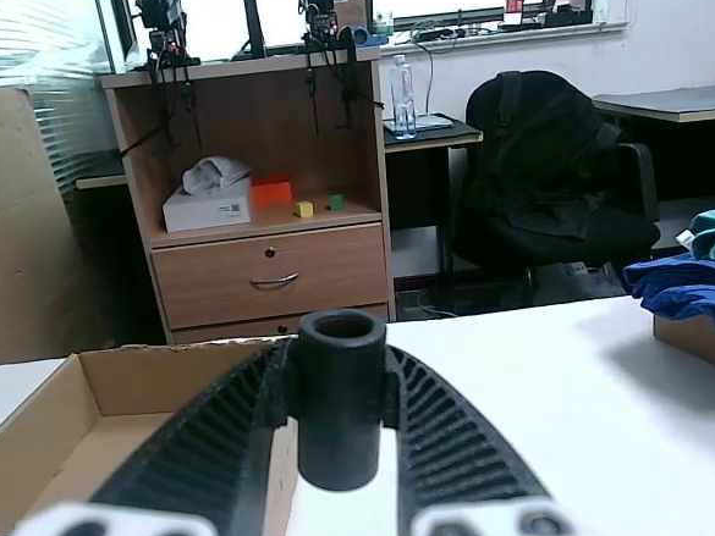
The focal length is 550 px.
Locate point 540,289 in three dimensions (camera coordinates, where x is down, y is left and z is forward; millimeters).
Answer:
(57, -475, 1453)

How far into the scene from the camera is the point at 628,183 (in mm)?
1308

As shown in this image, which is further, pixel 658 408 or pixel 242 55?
pixel 242 55

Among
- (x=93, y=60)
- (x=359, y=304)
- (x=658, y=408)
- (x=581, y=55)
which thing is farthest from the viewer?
(x=581, y=55)

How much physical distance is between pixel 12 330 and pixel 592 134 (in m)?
1.32

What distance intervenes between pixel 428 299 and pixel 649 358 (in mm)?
1235

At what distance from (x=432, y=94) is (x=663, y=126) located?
60.1 cm

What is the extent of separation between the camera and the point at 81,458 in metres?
0.32

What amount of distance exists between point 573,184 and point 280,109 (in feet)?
2.49

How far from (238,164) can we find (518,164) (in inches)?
28.07

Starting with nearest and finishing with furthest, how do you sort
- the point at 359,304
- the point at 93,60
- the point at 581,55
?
the point at 359,304, the point at 93,60, the point at 581,55

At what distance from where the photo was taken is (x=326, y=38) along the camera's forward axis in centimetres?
92.0

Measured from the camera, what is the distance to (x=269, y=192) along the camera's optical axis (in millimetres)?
1112

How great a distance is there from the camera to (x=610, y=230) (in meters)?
1.24

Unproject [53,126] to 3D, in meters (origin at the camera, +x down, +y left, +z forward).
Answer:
(-0.279, 0.598, 1.080)

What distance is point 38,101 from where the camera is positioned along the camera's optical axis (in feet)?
3.40

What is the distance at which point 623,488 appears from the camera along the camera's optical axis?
263mm

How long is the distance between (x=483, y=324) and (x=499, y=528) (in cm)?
34.6

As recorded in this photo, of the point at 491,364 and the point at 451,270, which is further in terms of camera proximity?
the point at 451,270

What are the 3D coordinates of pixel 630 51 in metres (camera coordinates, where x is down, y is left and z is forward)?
(-0.599, -0.753, 1.558)

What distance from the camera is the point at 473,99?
4.934ft

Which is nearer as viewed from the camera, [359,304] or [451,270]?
[359,304]

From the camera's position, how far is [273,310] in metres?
1.02
